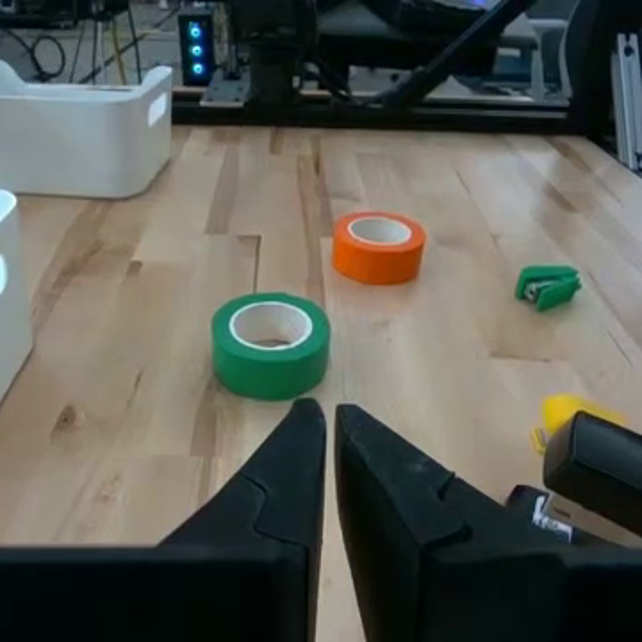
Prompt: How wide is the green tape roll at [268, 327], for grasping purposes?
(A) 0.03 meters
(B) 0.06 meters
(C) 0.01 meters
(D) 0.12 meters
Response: B

